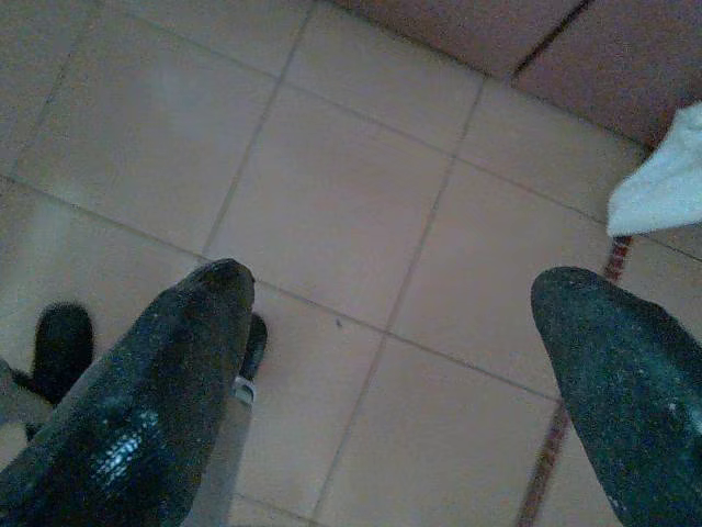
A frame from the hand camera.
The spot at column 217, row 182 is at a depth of 66.7 cm.
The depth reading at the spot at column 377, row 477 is 65.4 cm.
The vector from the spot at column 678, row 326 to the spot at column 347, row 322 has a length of 60.9 cm.
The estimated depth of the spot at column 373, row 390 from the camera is 66.3 cm.
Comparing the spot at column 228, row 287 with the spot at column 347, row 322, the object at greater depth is the spot at column 347, row 322.
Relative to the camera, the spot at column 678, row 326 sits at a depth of 7.1 cm.
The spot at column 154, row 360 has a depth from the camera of 6.2 cm.
